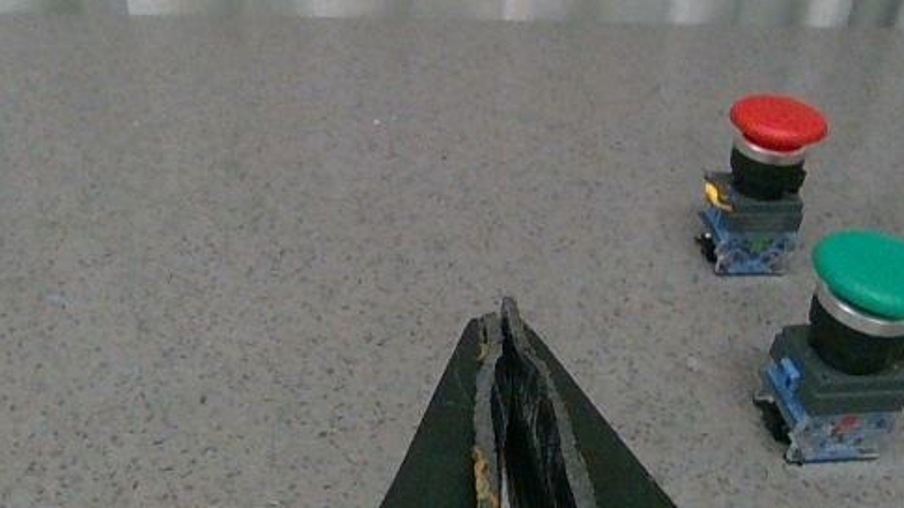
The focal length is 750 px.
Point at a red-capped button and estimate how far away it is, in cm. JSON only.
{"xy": [776, 122], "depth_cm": 30.3}
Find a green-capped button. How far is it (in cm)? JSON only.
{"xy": [875, 271], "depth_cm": 21.7}
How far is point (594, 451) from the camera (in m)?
0.073
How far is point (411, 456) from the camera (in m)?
0.072
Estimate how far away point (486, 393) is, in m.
0.081
